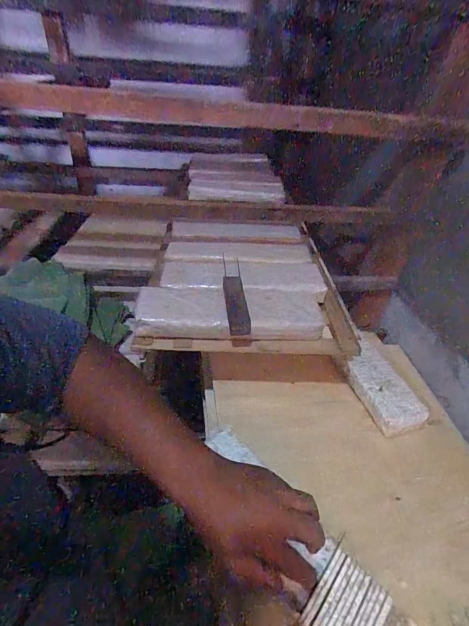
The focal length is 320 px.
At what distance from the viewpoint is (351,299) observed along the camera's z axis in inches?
30.71

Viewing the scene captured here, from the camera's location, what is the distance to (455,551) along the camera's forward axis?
40.5cm

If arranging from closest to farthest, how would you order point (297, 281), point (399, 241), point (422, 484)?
point (422, 484) → point (297, 281) → point (399, 241)

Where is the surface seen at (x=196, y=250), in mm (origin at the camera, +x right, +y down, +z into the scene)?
(-83, -135, 694)

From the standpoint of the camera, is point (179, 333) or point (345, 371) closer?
point (179, 333)

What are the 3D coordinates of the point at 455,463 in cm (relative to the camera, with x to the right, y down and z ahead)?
(34.9, 23.7, 50.3)

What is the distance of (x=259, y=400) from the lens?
585 millimetres

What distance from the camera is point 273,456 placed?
0.50 m

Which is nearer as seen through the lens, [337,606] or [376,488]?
[337,606]

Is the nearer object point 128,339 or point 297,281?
point 128,339

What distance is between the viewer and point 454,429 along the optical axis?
55.8cm

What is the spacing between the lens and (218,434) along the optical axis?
474mm

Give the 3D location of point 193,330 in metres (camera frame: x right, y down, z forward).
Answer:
(-0.064, 0.028, 0.494)

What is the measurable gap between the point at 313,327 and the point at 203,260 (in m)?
0.27

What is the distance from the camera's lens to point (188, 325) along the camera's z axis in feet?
1.60

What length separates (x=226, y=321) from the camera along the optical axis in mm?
493

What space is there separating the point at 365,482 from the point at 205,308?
0.36 metres

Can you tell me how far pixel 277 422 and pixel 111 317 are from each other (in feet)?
1.07

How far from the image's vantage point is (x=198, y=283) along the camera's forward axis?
58.1cm

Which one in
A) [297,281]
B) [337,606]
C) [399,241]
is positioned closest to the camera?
[337,606]

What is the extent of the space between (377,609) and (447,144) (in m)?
0.64

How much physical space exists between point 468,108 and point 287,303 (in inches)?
15.32

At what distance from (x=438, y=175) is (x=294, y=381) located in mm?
447
